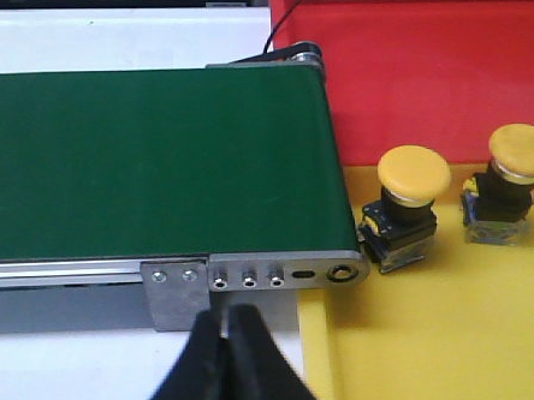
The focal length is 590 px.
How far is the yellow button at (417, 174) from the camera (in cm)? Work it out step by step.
True span ≈ 3.7 cm
Edge pixels: (378, 174), (450, 174)
Apparent span = 450 − 378 = 72 px
Distance = focal length × true span ÷ apparent span = 590 × 3.7 ÷ 72 = 30.3 cm
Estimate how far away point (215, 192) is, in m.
0.319
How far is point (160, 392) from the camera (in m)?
0.083
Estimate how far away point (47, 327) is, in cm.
34.6
